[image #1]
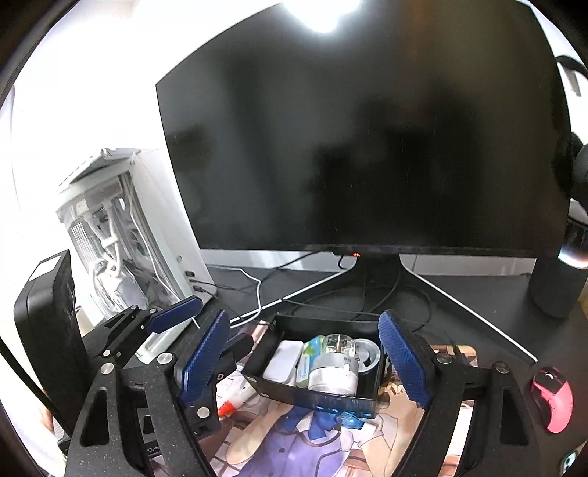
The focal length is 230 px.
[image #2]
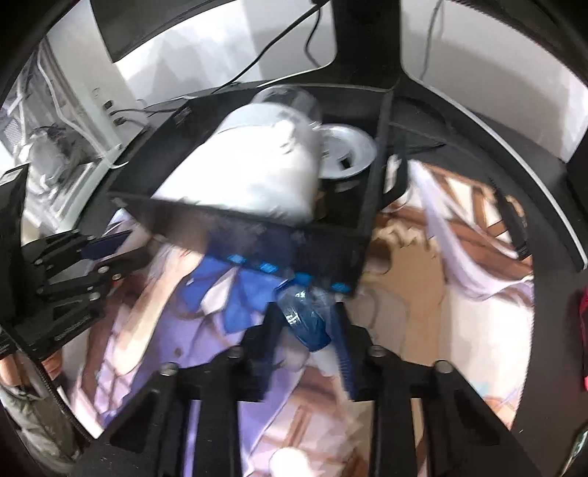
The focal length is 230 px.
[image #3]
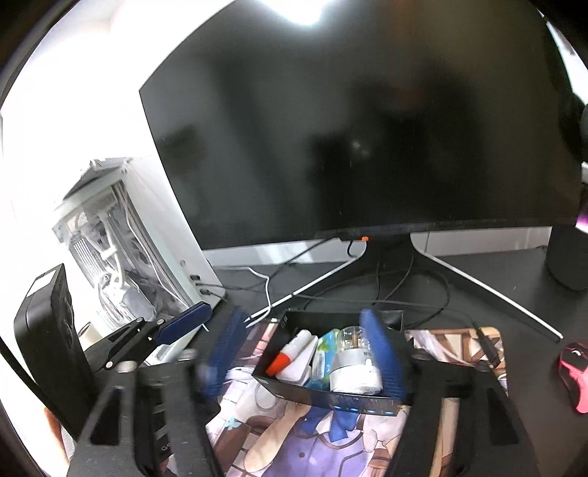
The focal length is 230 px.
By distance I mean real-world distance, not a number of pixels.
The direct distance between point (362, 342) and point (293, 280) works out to 31.0 centimetres.
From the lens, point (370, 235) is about 25.8 centimetres away.
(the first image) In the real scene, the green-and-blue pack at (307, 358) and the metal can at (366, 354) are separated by 8.8 centimetres, point to point.
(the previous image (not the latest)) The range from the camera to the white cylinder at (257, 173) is 7.3 centimetres.
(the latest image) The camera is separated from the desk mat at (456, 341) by 25.4 centimetres.
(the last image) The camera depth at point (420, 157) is 18.4 centimetres.
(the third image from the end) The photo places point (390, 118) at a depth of 18.6 centimetres.
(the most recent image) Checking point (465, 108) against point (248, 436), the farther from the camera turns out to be point (248, 436).
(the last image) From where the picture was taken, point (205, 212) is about 34.1 centimetres away.
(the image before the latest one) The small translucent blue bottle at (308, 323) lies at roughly 11.6 centimetres from the camera.
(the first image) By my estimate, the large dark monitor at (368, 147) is 21.3 centimetres from the camera.
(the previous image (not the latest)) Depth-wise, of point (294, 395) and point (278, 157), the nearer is point (278, 157).
